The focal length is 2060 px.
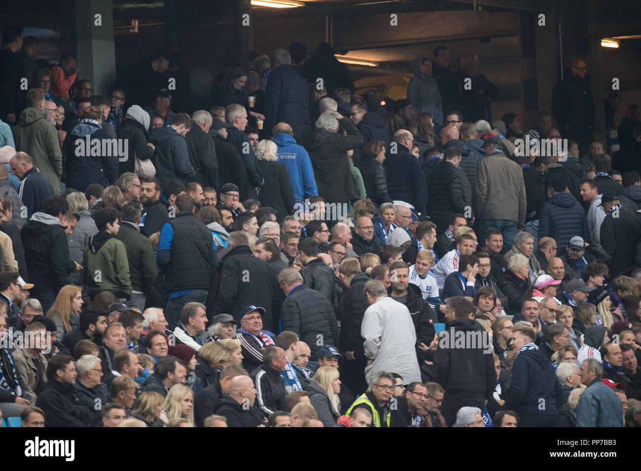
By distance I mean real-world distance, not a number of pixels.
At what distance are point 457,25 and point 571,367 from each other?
2423cm

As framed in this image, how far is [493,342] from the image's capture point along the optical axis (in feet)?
65.7

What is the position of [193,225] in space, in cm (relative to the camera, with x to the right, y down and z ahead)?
(-120, -9, 1955)

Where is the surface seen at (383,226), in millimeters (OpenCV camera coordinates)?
(736, -107, 24172)

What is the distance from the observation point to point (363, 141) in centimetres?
2608

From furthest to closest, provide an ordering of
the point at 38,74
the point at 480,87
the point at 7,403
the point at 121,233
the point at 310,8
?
the point at 310,8 > the point at 480,87 > the point at 38,74 > the point at 121,233 > the point at 7,403

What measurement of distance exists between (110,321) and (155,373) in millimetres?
1783

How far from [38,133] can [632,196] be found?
923cm

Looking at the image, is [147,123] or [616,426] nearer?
[616,426]

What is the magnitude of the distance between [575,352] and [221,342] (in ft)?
13.5

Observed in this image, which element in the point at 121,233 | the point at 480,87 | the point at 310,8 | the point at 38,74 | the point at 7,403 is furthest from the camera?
the point at 310,8

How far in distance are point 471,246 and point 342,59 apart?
85.6ft

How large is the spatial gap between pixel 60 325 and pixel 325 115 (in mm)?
8655

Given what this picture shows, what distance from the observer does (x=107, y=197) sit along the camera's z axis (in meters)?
20.2

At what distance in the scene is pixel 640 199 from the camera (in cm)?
2775

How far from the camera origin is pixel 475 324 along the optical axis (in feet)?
60.6

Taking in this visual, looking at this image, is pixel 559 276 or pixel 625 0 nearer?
pixel 559 276

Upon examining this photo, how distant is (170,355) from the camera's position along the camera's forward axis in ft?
57.2

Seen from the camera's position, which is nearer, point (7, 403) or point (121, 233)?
point (7, 403)

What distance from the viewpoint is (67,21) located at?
29344mm

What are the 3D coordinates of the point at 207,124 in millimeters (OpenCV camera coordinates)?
(-1307, -1279, 23844)

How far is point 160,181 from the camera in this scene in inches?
910

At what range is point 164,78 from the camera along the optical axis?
1109 inches
